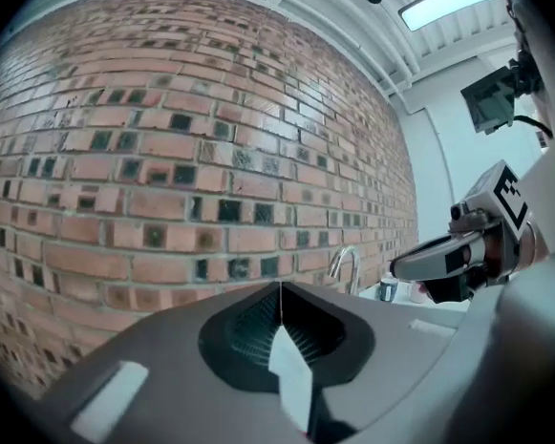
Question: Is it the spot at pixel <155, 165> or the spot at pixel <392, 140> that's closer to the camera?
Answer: The spot at pixel <155, 165>

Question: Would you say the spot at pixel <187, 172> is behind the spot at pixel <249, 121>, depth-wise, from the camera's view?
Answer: No

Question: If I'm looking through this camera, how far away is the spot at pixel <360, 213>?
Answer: 20.9 inches

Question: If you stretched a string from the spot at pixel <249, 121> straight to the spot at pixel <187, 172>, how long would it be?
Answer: 7.9 inches

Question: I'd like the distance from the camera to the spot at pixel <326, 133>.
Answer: 17.7 inches

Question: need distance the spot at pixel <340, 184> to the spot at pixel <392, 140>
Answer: 36.1 inches

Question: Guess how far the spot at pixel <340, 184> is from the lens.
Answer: 18.6 inches

